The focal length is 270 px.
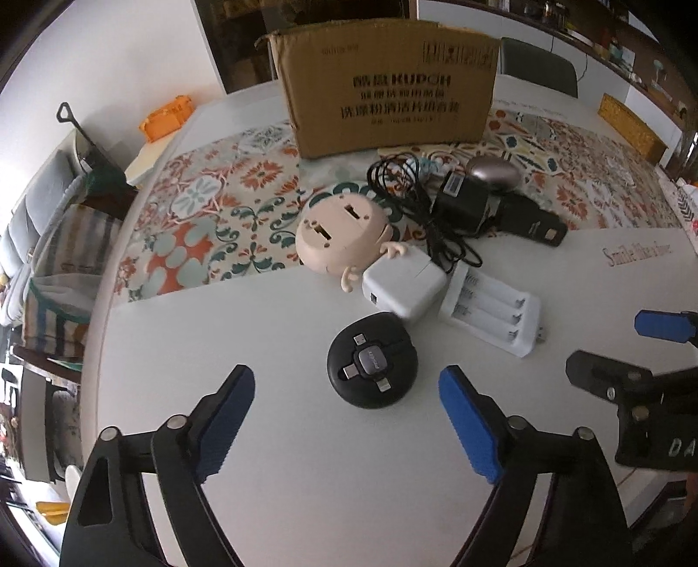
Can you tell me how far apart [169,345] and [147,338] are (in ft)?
0.111

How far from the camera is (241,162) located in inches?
11.75

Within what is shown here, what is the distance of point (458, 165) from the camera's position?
255 millimetres

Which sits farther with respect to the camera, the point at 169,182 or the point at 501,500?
the point at 169,182

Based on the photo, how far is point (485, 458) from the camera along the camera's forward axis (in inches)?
2.45

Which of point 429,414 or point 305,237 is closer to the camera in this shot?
point 429,414

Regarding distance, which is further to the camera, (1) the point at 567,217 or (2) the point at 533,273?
(1) the point at 567,217

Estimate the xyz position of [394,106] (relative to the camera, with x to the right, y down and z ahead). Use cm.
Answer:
(4.9, -19.3, 22.0)

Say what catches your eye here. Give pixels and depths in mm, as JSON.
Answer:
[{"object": "white charger cube", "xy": [403, 290], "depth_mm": 163}, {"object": "open cardboard box", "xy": [388, 87], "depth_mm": 199}, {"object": "beige doll-faced gadget", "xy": [345, 233], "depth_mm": 176}, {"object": "grey mouse", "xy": [492, 172], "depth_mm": 213}, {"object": "white battery charger", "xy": [491, 316], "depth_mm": 175}, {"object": "black block", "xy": [530, 223], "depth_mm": 188}]

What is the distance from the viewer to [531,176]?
0.801 ft

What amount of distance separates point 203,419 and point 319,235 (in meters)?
0.141

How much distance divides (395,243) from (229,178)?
9.37 inches

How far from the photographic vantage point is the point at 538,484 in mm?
115

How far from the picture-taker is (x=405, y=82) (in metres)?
0.195

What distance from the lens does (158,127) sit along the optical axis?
95.8cm

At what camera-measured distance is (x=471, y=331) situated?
171 millimetres

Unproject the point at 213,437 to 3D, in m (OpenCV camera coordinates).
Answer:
(-0.043, 0.045, 0.070)

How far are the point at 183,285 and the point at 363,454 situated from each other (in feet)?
0.685
